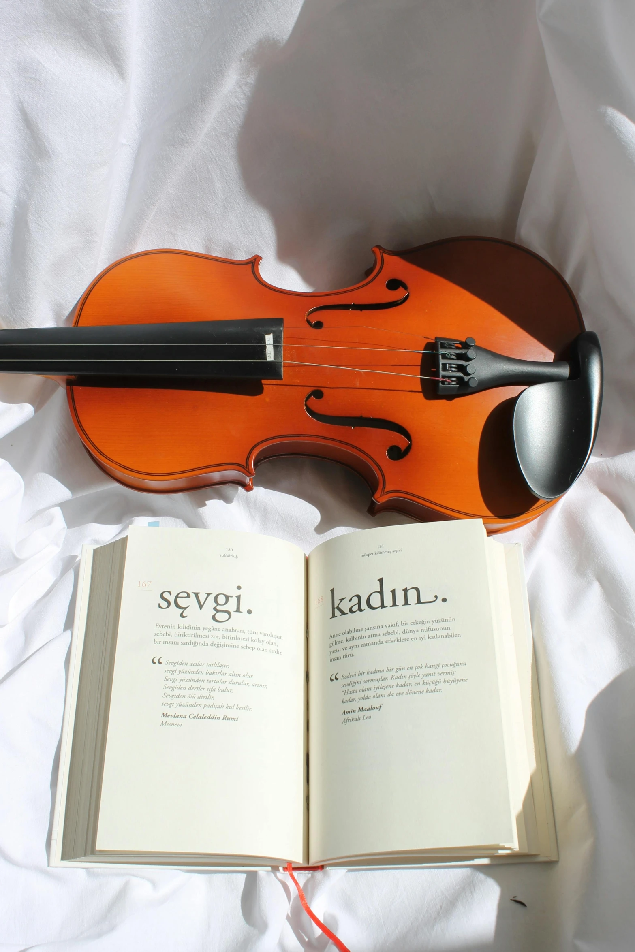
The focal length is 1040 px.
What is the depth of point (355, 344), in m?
0.661
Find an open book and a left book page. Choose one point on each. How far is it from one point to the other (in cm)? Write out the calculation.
Open book: at (302, 703), depth ≈ 61.2 cm
Left book page: at (205, 701), depth ≈ 59.1 cm
Offset in the image plane ≈ 5.5 cm
Depth offset = 61.2 - 59.1 = 2.1 cm
Distance = √(offset in the image plane² + depth offset²) = √(5.5² + 2.1²) = 5.9 cm
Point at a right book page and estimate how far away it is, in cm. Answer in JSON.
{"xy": [407, 697], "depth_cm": 59.1}
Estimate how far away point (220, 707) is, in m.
0.589
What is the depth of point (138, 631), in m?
0.607
